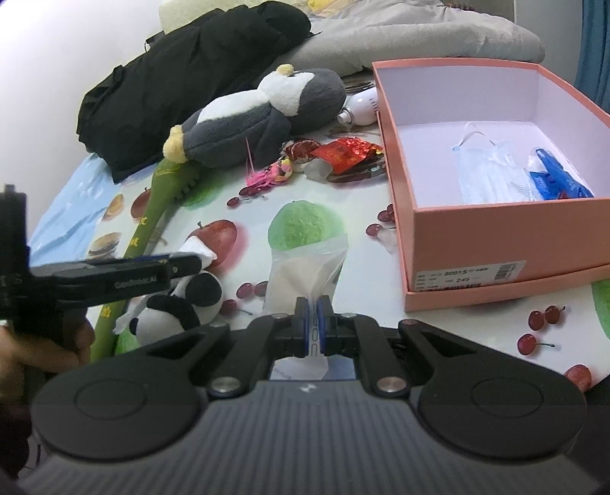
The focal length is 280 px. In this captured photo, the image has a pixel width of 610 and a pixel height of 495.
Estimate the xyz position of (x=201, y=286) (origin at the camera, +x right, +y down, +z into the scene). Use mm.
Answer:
(-100, 47, 247)

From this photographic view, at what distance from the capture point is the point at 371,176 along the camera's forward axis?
0.371 meters

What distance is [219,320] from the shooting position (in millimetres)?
273

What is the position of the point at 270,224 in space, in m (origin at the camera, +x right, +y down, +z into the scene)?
(-0.049, -0.015, 0.353)

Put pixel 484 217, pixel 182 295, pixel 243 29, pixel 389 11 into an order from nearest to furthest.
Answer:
pixel 484 217, pixel 182 295, pixel 243 29, pixel 389 11

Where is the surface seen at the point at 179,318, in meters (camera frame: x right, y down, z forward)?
(-0.120, 0.076, 0.234)

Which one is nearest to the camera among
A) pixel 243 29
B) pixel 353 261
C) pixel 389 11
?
pixel 353 261

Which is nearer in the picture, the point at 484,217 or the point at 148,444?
the point at 148,444

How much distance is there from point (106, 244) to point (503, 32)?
1156mm

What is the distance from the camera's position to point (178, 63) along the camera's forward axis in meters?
0.528

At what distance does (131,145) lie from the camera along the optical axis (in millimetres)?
540

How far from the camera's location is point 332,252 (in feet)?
0.510

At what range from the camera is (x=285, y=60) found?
0.535 meters

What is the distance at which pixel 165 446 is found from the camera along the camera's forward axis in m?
0.034

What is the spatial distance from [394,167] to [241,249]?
0.199m

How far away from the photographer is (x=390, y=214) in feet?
1.044

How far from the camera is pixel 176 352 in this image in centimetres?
7.2

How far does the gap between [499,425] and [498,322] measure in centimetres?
21.5

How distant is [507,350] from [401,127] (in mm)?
375

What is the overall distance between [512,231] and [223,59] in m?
0.603

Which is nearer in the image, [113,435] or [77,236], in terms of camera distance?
[113,435]

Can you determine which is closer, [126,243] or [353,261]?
[353,261]

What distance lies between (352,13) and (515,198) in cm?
119.3
